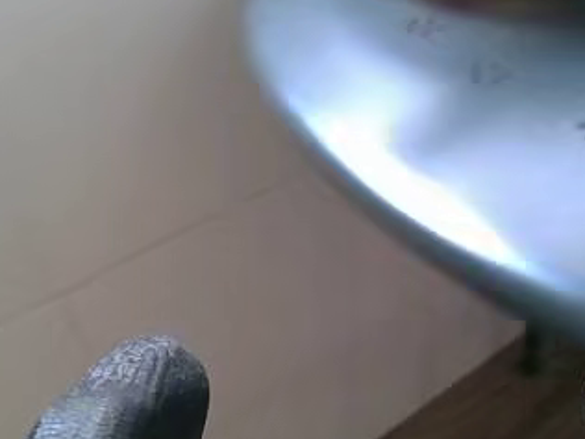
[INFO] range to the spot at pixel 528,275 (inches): 8.6
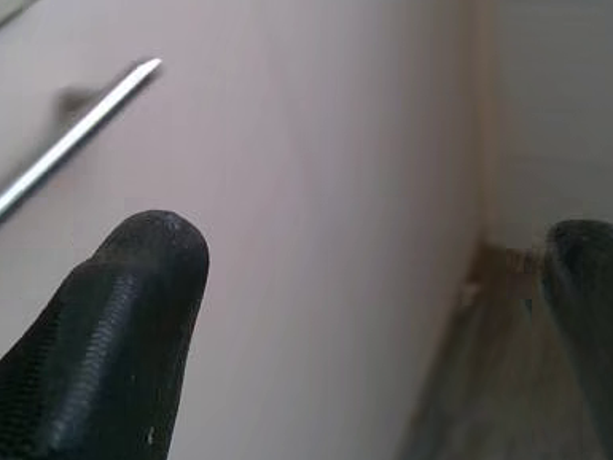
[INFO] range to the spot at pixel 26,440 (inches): 2.3
